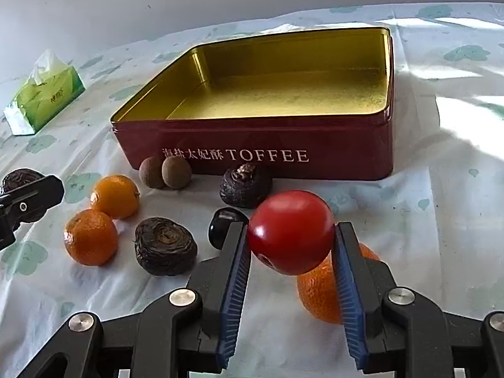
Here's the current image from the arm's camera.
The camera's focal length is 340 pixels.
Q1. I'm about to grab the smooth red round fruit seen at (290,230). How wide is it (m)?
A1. 0.029

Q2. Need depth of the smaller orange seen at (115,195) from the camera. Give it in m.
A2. 0.225

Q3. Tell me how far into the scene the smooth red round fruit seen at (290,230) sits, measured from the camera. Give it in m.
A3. 0.108

